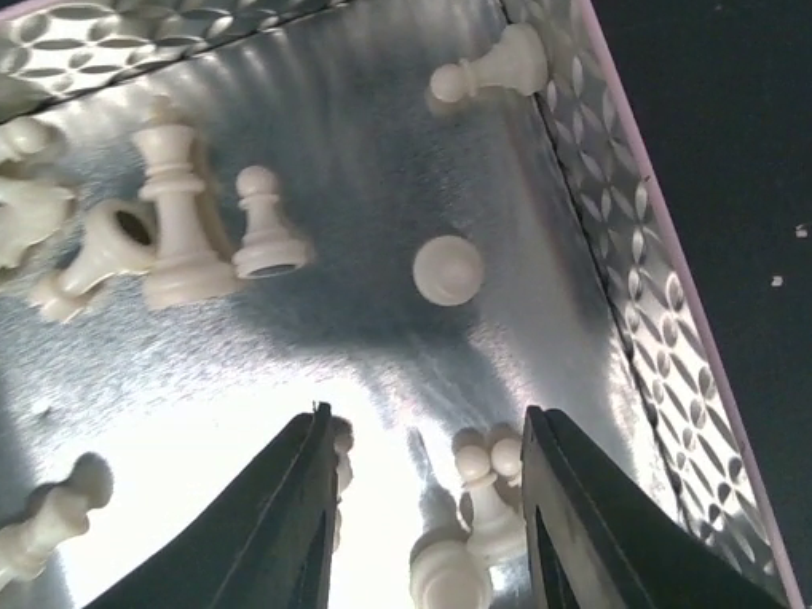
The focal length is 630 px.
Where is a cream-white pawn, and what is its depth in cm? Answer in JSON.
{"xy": [117, 233], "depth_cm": 13.1}
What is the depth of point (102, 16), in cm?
11.2
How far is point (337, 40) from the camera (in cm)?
14.7
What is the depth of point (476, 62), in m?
0.14
